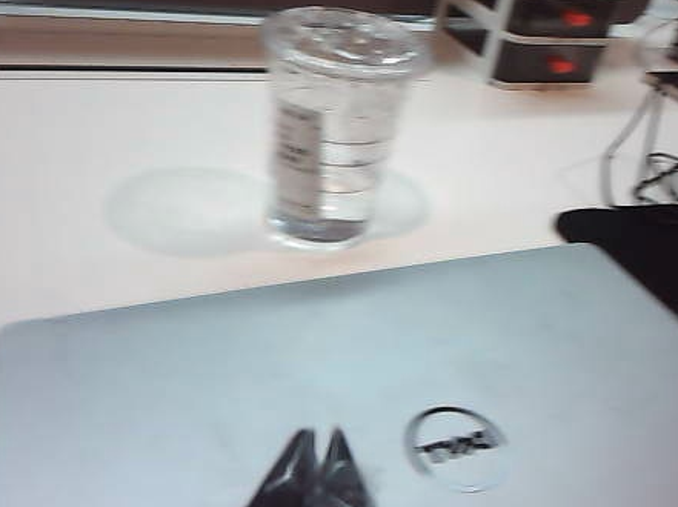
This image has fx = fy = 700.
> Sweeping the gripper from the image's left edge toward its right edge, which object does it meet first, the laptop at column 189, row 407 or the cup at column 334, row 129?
The laptop
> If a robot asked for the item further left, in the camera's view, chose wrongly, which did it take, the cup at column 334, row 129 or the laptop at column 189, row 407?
The cup
